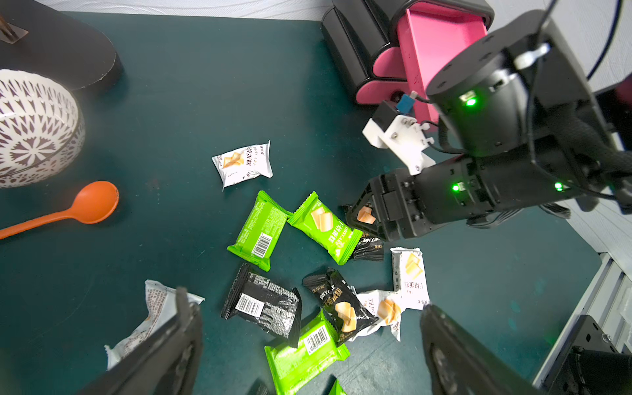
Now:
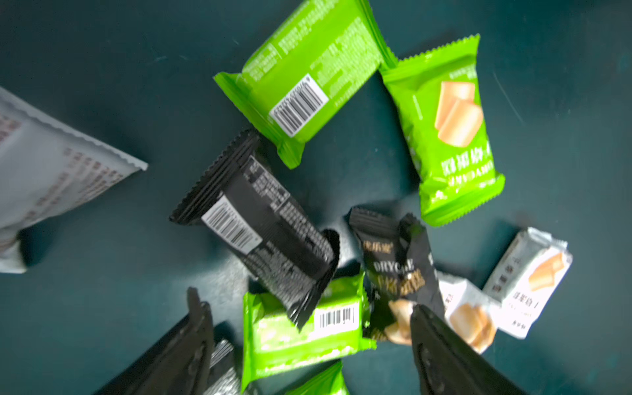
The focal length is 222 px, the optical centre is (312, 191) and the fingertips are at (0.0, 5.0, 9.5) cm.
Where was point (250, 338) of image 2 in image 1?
[275, 371]
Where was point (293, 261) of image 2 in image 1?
[280, 307]
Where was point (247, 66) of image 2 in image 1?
[238, 240]
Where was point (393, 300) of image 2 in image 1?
[333, 307]
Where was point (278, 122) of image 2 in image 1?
[256, 254]
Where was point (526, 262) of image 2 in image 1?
[398, 265]
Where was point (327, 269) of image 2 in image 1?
[297, 306]
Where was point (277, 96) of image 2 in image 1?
[253, 244]
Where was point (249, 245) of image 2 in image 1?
[259, 310]
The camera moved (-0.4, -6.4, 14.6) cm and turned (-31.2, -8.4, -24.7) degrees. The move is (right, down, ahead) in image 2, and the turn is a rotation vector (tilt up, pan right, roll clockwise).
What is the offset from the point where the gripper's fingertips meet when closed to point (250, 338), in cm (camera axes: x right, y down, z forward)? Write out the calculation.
Match in image 1: (275, 371)
Lens distortion: small
With the camera's turn undone = (275, 371) rotated by (31.2, 8.4, 24.7) degrees = (279, 205)
Parallax in y = 205 - 338 = -133 px
Pixels from centre = 205 - 191 = 14 px
Depth = (focal length * move down - pixels from centre * move ahead) / parallax = (222 * (-6.4) - 14 * 14.6) / (-133) = (-1420.8 - 204.4) / (-133) = -1625.2 / (-133) = 12.2 cm
Right of the camera ~ -3.4 cm
Down from the camera ~ 7.6 cm
From the fingertips = (right, down, depth) - fingertips = (-3.4, 7.6, 12.2) - (0.0, 5.0, 9.5) = (-3.4, 2.6, 2.7) cm
Would the fingertips close on that exact spot? no
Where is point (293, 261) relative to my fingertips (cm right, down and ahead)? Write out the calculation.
Match in image 1: (280, 307)
Lens distortion: small, but non-square pixels can throw off triangulation
Estimated depth ~ 10.0 cm
Right of the camera ~ -0.9 cm
Down from the camera ~ 3.0 cm
From the fingertips = (right, down, depth) - fingertips = (-0.9, 3.0, 10.0) - (0.0, 5.0, 9.5) = (-0.9, -2.0, 0.5) cm
Would the fingertips close on that exact spot? maybe
